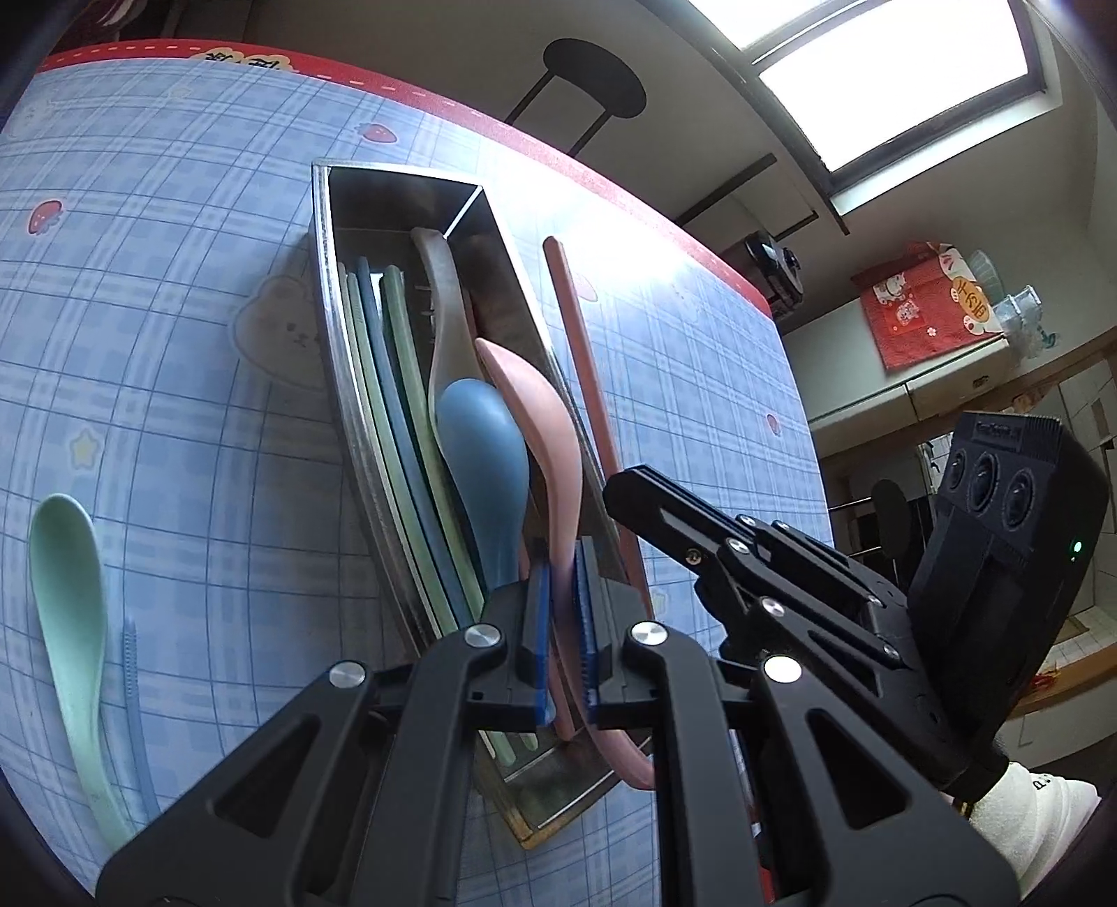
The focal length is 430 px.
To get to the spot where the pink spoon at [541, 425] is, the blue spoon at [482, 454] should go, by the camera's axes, 2.3 centimeters right, 0.8 centimeters up and 4.1 centimeters back.
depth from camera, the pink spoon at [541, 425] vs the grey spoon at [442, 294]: closer
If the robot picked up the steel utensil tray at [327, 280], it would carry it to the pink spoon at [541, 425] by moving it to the right in the frame.
